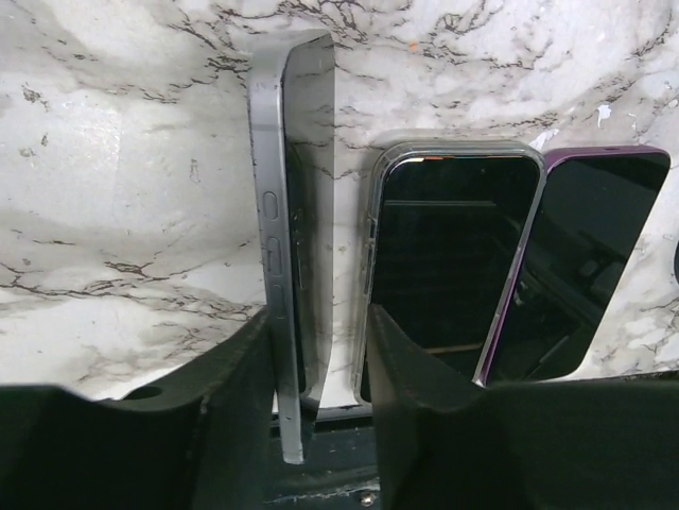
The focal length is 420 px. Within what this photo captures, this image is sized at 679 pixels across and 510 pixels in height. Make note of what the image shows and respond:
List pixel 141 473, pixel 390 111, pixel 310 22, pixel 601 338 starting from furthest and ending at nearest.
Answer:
pixel 601 338
pixel 390 111
pixel 310 22
pixel 141 473

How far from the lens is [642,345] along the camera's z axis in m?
0.280

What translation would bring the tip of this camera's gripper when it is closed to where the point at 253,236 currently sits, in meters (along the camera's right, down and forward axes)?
(-0.031, -0.029, 0.027)

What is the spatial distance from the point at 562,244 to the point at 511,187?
2.00 inches

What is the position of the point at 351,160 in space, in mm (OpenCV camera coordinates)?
(3, -40, 168)

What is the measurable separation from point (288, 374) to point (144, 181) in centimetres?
9.1

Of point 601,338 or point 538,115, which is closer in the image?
point 538,115

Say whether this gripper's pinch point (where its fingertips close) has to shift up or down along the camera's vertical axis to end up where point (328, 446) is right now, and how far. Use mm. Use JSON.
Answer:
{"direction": "down", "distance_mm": 101}

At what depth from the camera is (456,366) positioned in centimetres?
23.6

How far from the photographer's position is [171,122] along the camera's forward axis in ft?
0.481

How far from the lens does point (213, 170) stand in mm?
158

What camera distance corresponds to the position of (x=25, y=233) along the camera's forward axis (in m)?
0.156

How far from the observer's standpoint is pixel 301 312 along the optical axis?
0.401 feet

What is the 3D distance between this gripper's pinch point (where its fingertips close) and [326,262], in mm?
45

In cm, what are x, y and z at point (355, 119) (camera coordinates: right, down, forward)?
(0.5, -5.4, 16.0)

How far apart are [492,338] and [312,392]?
127mm

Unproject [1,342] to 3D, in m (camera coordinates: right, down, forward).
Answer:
(-0.148, 0.036, 0.178)

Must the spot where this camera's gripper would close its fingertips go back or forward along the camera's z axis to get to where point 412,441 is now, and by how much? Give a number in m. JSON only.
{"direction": "back", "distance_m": 0.092}

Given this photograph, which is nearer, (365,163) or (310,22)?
(310,22)

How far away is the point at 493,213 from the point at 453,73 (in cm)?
6.1

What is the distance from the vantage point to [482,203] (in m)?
0.179

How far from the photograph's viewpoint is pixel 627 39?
16.5cm

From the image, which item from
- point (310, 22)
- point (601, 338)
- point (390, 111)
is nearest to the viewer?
point (310, 22)

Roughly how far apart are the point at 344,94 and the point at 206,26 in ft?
0.168

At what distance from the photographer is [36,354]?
185 mm

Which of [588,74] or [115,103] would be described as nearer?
[115,103]
